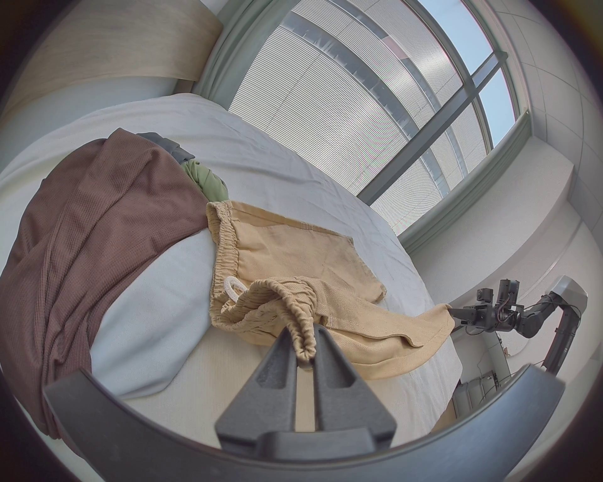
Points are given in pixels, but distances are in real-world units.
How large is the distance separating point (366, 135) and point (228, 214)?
1340 millimetres

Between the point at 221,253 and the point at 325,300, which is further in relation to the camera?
the point at 221,253

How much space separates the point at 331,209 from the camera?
2.157 feet

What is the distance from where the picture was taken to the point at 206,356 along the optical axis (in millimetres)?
140

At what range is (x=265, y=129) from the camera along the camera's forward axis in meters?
0.978

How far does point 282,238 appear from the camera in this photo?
1.083 feet

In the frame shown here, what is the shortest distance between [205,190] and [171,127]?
346 mm

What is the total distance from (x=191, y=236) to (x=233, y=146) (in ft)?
1.449

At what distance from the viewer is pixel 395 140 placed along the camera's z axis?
1.133 metres

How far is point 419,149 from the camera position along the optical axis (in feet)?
3.505

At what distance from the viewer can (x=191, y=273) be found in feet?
0.521

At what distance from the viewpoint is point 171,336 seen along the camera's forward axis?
4.69 inches

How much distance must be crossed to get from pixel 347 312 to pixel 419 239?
6.876 feet

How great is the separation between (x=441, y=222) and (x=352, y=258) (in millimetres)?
1821

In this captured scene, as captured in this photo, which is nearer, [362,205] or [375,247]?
[375,247]

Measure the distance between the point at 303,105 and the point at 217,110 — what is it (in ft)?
1.850

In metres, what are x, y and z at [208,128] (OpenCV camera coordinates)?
(-0.334, -0.405, 0.460)

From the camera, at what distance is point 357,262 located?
1.593 ft

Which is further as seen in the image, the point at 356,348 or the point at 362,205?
the point at 362,205

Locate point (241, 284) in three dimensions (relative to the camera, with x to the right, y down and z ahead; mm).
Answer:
(-73, 52, 185)

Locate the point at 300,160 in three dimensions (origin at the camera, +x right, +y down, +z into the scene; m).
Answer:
(-0.006, -0.501, 0.934)

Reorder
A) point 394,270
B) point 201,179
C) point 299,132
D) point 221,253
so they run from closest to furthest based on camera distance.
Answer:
point 221,253, point 201,179, point 394,270, point 299,132

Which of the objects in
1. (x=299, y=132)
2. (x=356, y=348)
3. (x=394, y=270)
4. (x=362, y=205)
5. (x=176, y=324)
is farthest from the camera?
(x=362, y=205)
